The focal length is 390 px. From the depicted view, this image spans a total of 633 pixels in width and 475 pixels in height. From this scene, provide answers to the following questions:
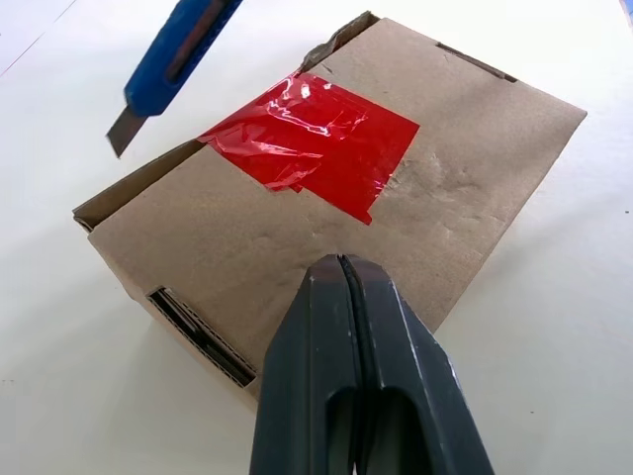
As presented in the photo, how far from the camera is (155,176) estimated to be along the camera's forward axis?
120 millimetres

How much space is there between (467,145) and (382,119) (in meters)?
0.030

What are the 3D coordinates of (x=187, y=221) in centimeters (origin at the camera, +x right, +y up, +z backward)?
(-3.6, 0.5, -10.9)

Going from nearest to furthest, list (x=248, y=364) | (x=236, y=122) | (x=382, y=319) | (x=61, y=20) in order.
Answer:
(x=382, y=319), (x=248, y=364), (x=236, y=122), (x=61, y=20)

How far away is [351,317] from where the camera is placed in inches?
2.56

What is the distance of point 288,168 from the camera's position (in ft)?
0.402

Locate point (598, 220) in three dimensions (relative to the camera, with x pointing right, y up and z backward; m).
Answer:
(0.139, 0.009, -0.189)

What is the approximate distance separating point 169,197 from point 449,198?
0.270 ft

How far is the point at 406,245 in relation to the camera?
113mm

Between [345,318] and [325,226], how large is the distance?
5.1 cm

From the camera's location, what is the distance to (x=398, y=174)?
12.5 cm

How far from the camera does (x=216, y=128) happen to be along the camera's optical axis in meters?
0.131

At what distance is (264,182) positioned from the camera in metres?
0.119

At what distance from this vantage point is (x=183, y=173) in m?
0.118

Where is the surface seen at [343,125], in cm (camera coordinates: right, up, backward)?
(1.0, 3.9, -13.5)

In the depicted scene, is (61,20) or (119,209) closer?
(119,209)

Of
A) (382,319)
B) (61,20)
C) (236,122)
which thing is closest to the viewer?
(382,319)

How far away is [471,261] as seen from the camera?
0.350ft

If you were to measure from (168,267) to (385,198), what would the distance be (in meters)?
0.066

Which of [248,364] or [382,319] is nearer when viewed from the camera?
[382,319]

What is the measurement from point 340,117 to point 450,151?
0.039m

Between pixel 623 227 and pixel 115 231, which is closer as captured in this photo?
pixel 115 231

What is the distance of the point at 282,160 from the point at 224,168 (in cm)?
1.8
